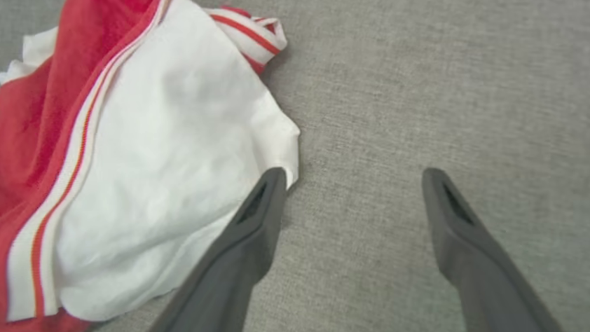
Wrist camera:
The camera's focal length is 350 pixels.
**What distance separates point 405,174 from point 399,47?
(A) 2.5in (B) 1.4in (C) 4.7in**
A

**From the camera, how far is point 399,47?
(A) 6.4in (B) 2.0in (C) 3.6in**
A

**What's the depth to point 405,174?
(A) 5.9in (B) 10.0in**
A

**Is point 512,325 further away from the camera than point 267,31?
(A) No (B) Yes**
A

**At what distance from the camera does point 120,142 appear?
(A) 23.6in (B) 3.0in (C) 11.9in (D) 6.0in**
D

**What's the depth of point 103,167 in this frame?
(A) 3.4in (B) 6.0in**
B

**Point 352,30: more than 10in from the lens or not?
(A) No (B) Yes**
A

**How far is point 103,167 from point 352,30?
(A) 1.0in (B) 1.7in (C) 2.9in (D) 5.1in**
D

